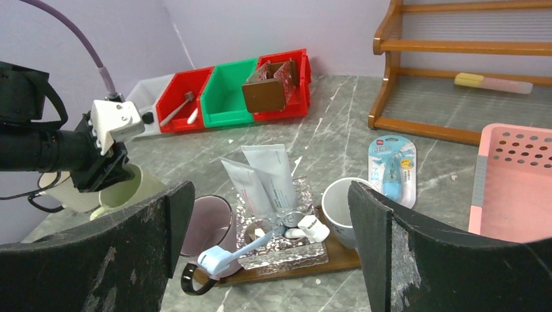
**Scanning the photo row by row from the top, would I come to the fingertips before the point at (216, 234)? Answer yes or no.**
Yes

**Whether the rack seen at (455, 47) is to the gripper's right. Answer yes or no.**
Yes

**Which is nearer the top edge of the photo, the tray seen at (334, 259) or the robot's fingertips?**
The robot's fingertips

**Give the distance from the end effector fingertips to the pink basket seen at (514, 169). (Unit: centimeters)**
Approximately 44.5 centimeters

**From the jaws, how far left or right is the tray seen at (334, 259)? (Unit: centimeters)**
7.9 centimeters right

